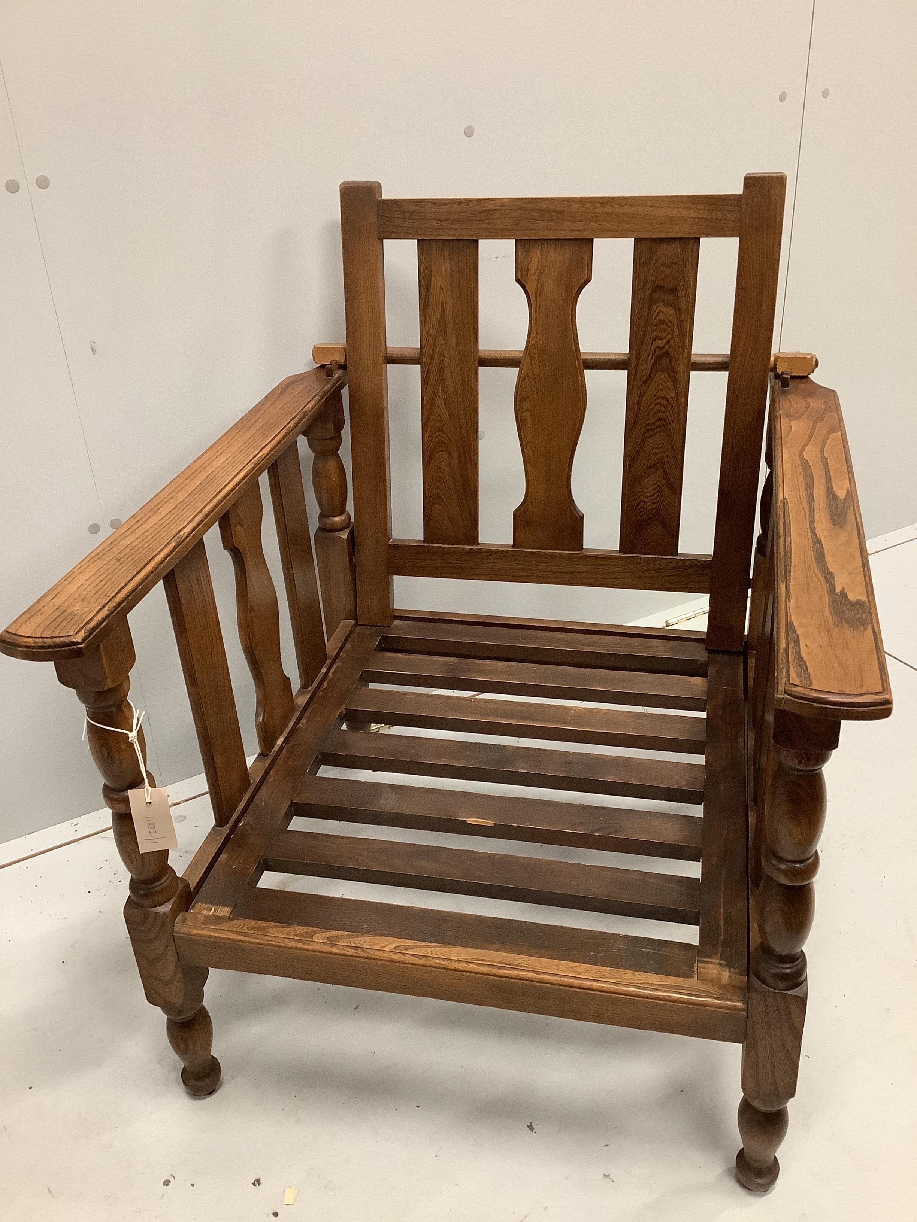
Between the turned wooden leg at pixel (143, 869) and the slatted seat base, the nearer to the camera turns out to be the turned wooden leg.
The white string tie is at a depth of 1.39 metres.
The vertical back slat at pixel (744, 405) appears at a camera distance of 1.73 metres.
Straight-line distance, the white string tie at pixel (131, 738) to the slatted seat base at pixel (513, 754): 0.48 metres.
